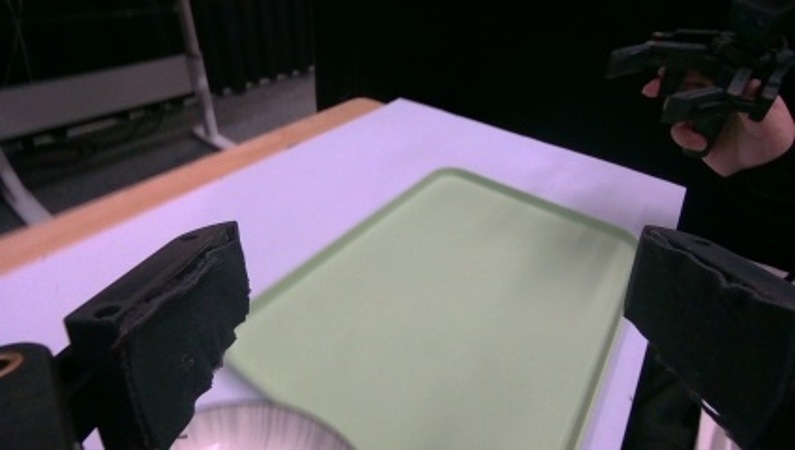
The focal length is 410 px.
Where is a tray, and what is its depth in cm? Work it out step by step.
Pixel: (432, 336)
Edge pixels: (300, 267), (598, 379)
Apparent size = sqrt((598 - 300)^2 + (379 - 267)^2) = 318 px
Physical size ≈ 27.1 cm
Distance from the camera = focal length * physical size / apparent size = 410 * 27.1 / 318 = 34.9 cm
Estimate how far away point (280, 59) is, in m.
2.643
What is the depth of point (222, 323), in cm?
7.5
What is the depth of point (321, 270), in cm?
39.6
